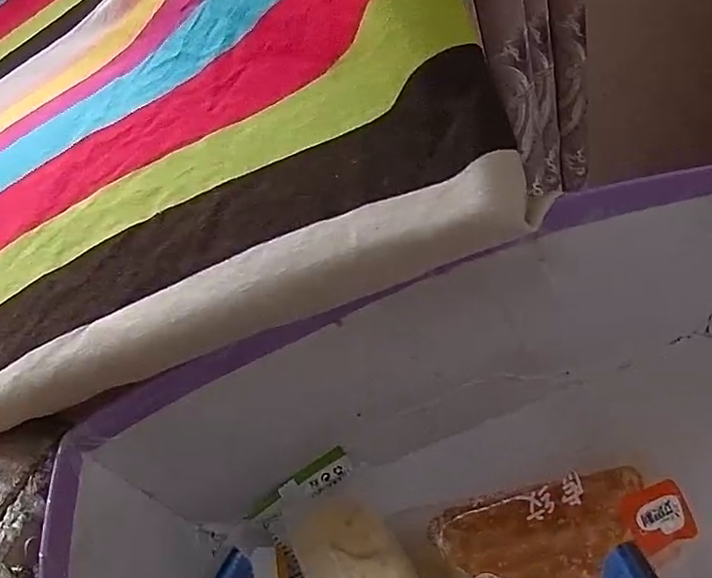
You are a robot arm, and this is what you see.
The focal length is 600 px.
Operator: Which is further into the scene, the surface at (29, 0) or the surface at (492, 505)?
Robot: the surface at (29, 0)
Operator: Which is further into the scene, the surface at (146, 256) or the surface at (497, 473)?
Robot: the surface at (497, 473)
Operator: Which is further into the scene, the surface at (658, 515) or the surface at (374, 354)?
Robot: the surface at (374, 354)
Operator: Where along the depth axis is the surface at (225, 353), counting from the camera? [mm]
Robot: about 207 mm
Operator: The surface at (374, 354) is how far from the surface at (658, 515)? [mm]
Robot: about 125 mm
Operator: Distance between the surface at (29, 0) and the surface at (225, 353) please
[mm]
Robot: about 562 mm
